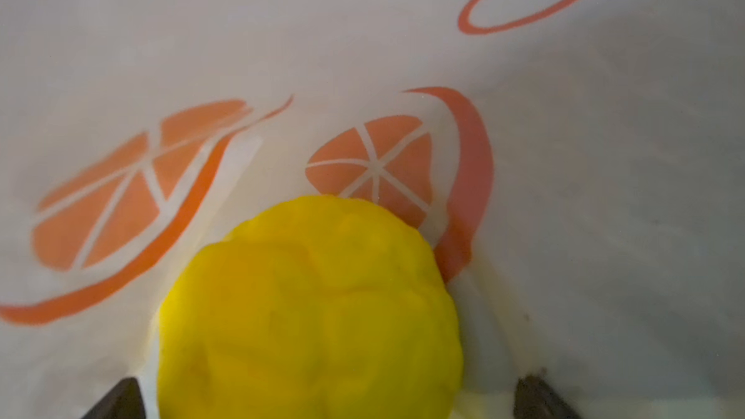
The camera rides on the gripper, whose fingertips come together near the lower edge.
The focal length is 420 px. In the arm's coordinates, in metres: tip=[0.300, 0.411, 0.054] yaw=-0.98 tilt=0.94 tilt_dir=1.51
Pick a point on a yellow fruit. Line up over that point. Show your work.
Yellow fruit: at (312, 315)
Where the gripper would land: (329, 399)
Gap right in the image ≈ 0.005 m, ignoring height (the point only appears left of the landing spot because of the viewpoint)
Gap up in the image ≈ 0.020 m
Image right, in the arm's axes = (cos(yaw), sin(yaw)) = (cos(-0.98), sin(-0.98)) = (0.557, -0.830)
Image up, in the arm's axes = (-sin(yaw), cos(yaw)) = (0.830, 0.557)
Move = gap right * image right + gap up * image up = 0.005 * (0.557, -0.830) + 0.020 * (0.830, 0.557) = (0.019, 0.007) m
Goal = tip + move = (0.300, 0.411) + (0.019, 0.007) = (0.319, 0.418) m
Distance to move = sqrt(0.019^2 + 0.007^2) = 0.02025 m
Lined up before moving (within 0.02 m)? 0.02025 >= 0.02, so no
